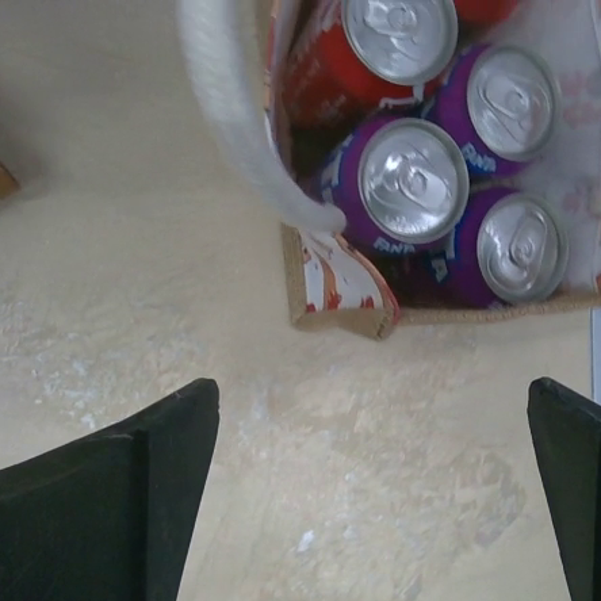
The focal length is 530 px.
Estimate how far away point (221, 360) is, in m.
0.328
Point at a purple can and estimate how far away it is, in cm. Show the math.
Location: (496, 100)
Endpoints: (457, 57), (538, 155)
Span in the image = √((538 − 457)² + (155 − 57)²) = 127 px
Actual span ≈ 6.0 cm
Depth = focal length × actual span / span in the image = 530 × 6.0 / 127 = 25.0 cm
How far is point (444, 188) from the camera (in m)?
0.243
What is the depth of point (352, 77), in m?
0.230
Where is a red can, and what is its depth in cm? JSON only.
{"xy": [366, 54], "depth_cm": 22.3}
